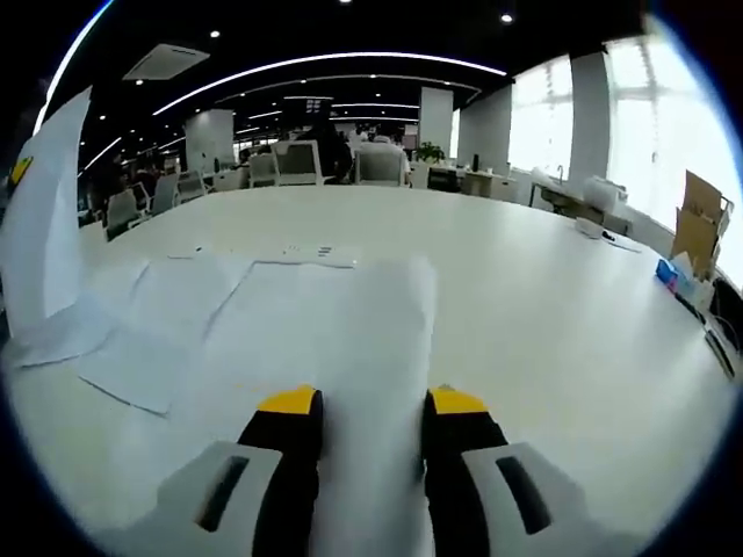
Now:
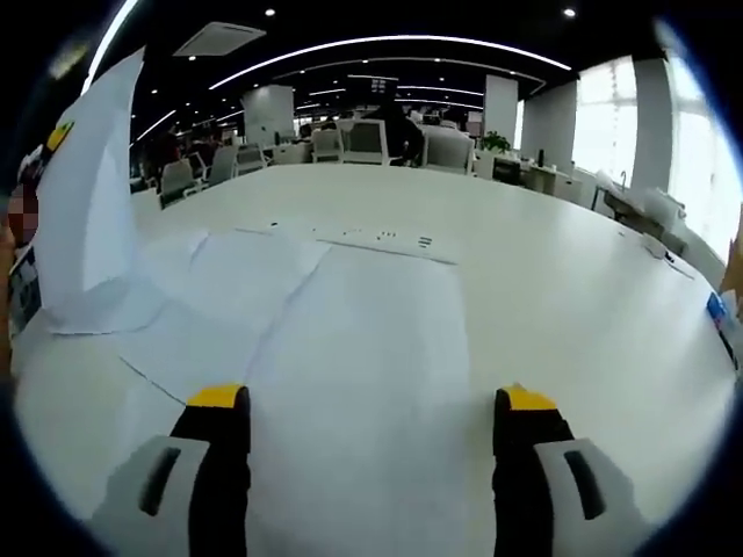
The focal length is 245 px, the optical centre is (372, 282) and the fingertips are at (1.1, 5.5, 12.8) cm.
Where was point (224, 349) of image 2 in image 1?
[158, 361]
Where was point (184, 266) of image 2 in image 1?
[125, 293]
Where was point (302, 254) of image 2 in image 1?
[226, 273]
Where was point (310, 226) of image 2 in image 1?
[229, 248]
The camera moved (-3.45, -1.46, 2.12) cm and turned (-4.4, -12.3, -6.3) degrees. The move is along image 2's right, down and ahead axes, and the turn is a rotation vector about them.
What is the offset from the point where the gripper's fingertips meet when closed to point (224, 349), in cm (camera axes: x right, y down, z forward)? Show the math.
Same point in image 1: (158, 361)
Lens distortion: too large to triangulate
Depth: about 13.6 cm
Right of the camera: about -9.7 cm
Down from the camera: about 4.5 cm
From the fingertips = (right, down, depth) - fingertips = (-9.7, 4.5, 13.6) - (1.1, 5.5, 12.8) = (-10.8, -1.0, 0.8) cm
Between the fingers? no
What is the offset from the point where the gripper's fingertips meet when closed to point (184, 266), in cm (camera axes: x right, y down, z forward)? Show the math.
Same point in image 1: (125, 293)
Lens distortion: too large to triangulate
Depth: about 22.6 cm
Right of the camera: about -22.2 cm
Down from the camera: about -1.9 cm
From the fingertips = (right, down, depth) - fingertips = (-22.2, -1.9, 22.6) - (1.1, 5.5, 12.8) = (-23.3, -7.4, 9.8) cm
Between the fingers? no
